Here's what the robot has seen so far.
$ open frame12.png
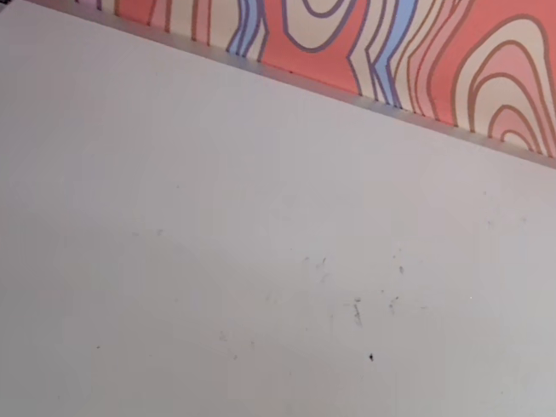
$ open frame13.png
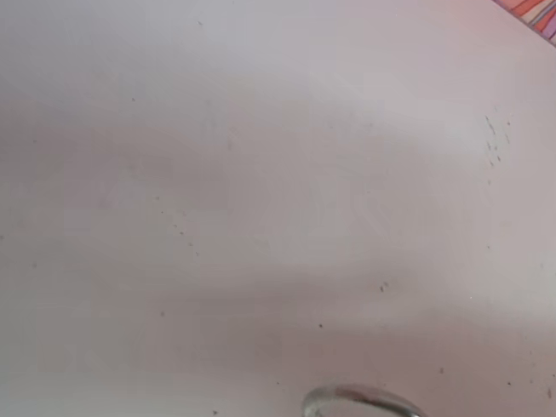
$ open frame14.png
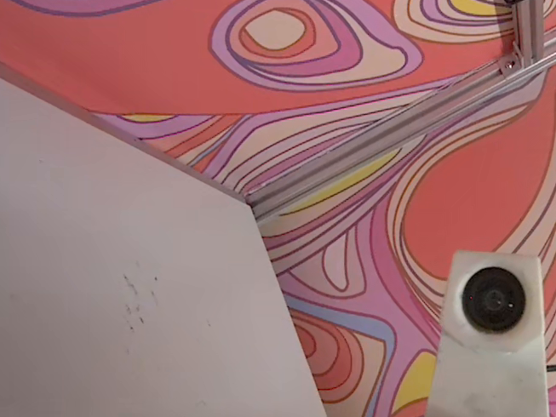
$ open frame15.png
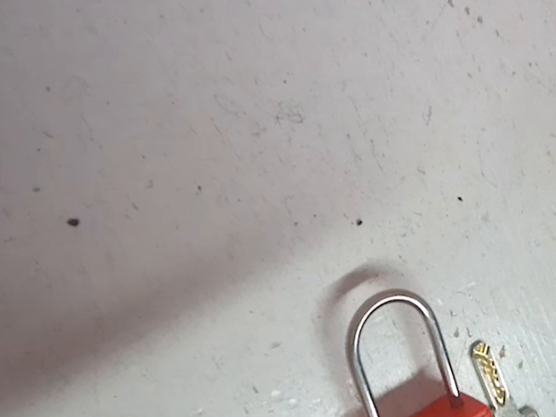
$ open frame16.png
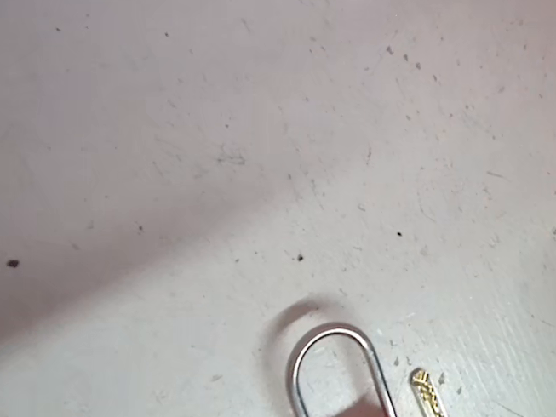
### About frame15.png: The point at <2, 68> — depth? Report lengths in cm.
15.3cm.

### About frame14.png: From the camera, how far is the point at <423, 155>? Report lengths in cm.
83.2cm.

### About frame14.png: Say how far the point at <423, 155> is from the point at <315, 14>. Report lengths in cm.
28.5cm.

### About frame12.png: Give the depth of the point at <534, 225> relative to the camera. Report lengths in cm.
46.1cm.

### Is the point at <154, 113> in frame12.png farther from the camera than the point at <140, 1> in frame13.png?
Yes.

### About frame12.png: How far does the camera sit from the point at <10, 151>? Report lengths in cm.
45.0cm.

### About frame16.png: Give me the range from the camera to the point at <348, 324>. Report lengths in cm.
18.8cm.

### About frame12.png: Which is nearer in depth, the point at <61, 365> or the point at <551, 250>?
The point at <61, 365>.

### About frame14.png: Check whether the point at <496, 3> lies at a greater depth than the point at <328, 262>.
No.

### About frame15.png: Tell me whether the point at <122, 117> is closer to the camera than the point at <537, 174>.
Yes.

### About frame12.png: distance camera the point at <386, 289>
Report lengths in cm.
40.3cm.

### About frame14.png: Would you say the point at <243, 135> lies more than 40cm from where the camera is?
Yes.

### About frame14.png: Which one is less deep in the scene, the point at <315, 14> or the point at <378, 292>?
The point at <315, 14>.

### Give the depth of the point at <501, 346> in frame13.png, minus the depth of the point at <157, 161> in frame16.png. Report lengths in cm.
21.2cm.

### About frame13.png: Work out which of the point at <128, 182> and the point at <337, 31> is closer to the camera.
The point at <128, 182>.

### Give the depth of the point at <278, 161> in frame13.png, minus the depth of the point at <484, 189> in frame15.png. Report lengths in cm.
14.2cm.

